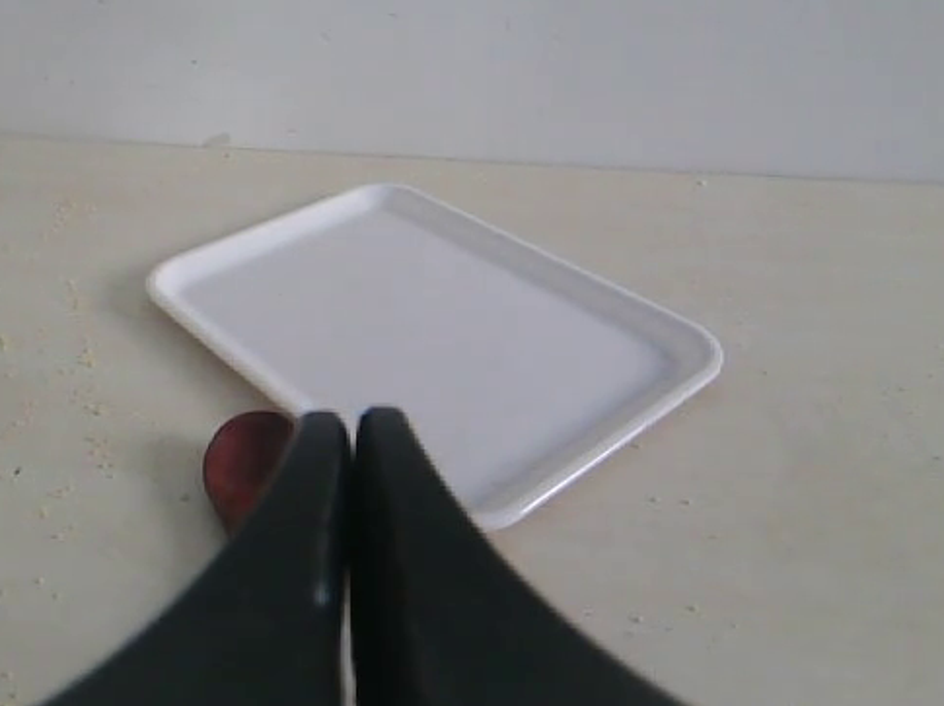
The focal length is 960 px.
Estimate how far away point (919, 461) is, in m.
0.415
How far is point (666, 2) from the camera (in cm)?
61.5
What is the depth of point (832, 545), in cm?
37.5
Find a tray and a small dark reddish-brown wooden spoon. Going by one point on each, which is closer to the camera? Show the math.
Tray: pixel (376, 296), depth ≈ 52.9 cm
Small dark reddish-brown wooden spoon: pixel (242, 456), depth ≈ 39.1 cm
Comparison: 39.1 < 52.9
Answer: small dark reddish-brown wooden spoon
